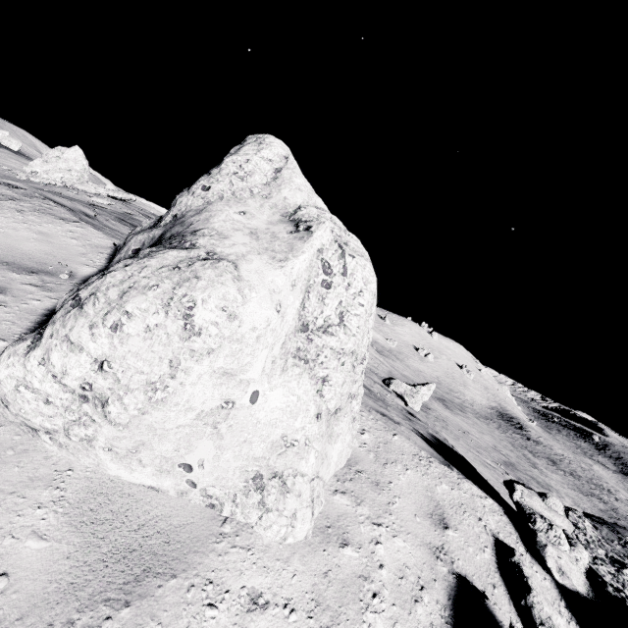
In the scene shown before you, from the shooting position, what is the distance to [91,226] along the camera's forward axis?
19.1ft

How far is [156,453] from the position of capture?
6.02 ft

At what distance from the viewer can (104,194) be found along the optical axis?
2017 centimetres

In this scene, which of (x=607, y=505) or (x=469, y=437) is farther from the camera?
(x=607, y=505)

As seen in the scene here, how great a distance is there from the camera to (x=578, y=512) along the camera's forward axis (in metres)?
4.15

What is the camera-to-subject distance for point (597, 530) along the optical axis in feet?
13.0

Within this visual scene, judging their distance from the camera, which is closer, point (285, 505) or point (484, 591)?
point (285, 505)

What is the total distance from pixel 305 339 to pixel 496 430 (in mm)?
86776

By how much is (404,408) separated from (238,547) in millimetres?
7202

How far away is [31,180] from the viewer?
17.0 m

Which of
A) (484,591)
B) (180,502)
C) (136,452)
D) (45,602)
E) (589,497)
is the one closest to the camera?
(45,602)

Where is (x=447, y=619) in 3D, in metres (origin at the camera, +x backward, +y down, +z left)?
(-2.30, 2.24, -0.98)

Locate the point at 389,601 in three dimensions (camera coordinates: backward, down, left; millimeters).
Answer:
(-2154, 1976, -515)

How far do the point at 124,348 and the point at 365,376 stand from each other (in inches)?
293

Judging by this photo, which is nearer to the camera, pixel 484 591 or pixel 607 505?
pixel 484 591

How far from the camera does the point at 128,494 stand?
6.15 ft

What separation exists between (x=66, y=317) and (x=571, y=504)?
59.1 meters

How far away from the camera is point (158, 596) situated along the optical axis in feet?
5.06

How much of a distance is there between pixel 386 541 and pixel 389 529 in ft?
0.45

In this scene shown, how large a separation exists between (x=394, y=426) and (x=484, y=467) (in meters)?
24.6

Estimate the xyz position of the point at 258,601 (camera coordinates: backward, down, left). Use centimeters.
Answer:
(-175, 160, 31)

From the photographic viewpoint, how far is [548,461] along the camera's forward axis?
6869 centimetres

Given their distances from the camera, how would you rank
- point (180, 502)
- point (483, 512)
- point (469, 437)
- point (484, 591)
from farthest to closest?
1. point (469, 437)
2. point (483, 512)
3. point (484, 591)
4. point (180, 502)
